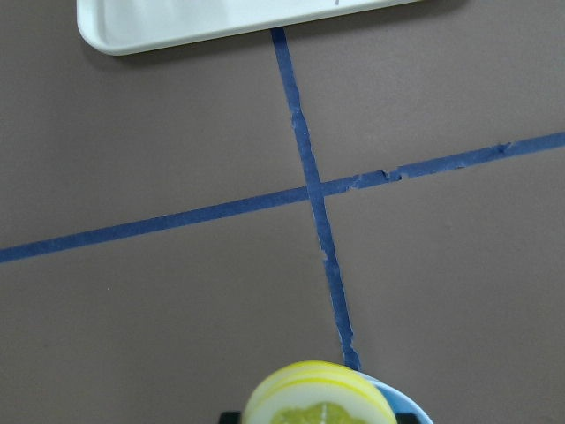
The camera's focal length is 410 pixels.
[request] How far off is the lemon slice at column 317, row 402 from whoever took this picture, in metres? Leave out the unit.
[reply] 0.138
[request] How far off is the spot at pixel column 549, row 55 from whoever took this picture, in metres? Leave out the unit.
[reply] 0.287
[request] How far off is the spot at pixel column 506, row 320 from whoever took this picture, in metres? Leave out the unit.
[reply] 0.255
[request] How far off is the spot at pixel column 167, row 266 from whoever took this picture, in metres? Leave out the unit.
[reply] 0.280
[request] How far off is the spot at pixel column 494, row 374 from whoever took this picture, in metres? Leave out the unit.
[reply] 0.249
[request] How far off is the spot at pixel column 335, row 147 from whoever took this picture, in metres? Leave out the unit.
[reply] 0.287
